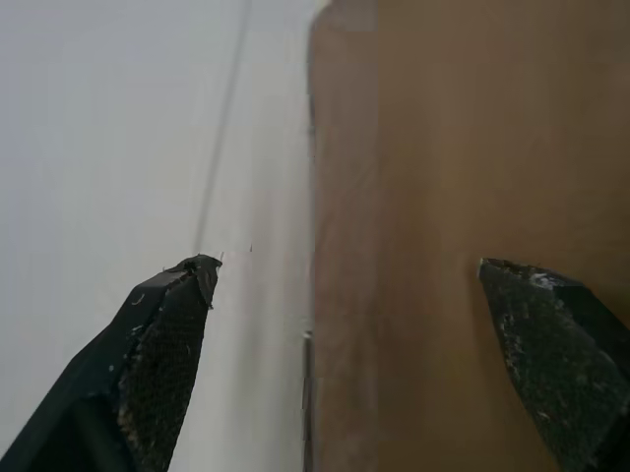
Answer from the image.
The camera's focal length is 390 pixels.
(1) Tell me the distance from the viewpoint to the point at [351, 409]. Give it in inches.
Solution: 3.8 inches
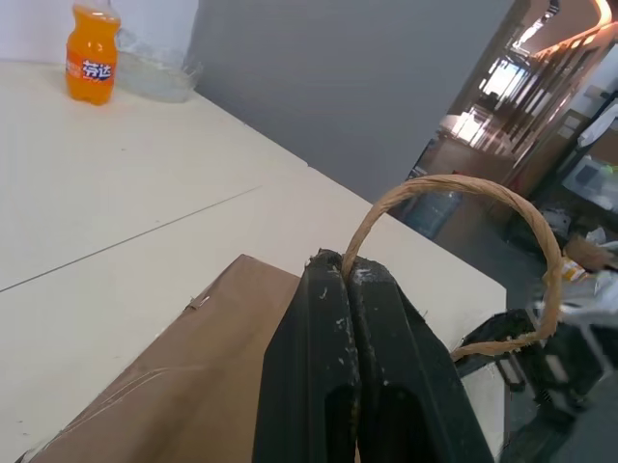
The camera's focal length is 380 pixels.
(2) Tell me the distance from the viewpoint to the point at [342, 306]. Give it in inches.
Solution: 2.7 inches
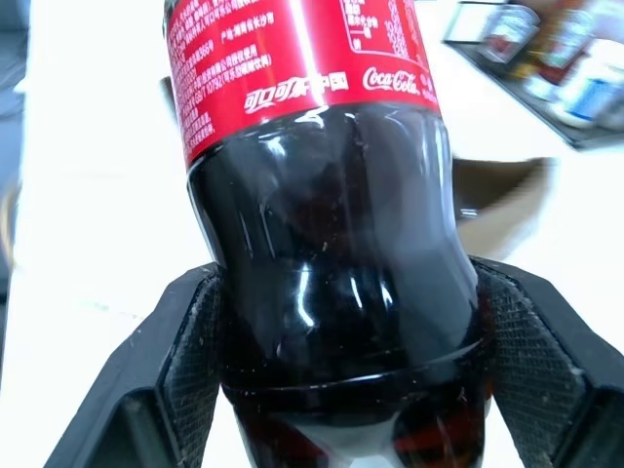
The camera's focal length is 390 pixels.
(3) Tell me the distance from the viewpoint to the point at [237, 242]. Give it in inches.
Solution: 3.0 inches
